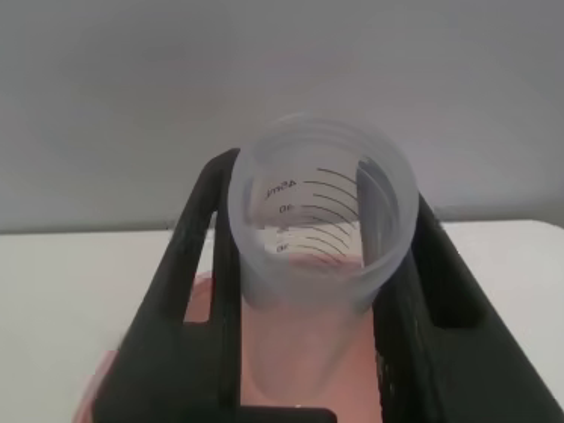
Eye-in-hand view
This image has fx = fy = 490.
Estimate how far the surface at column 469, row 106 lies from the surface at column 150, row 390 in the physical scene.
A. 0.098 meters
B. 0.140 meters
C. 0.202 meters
C
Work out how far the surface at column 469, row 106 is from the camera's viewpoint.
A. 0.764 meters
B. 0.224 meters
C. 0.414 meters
B
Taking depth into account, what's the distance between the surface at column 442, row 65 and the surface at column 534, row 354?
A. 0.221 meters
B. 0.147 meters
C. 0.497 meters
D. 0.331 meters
B
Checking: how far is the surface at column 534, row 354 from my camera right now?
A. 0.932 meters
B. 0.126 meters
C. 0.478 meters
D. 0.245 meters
D
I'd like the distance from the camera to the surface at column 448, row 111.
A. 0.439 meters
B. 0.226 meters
B
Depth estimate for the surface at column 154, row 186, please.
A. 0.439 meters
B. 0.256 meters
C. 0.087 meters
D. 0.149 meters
B
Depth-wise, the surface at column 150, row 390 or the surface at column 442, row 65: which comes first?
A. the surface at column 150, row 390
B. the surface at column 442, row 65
A
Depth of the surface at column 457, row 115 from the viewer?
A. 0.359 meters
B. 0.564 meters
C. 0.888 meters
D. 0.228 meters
D
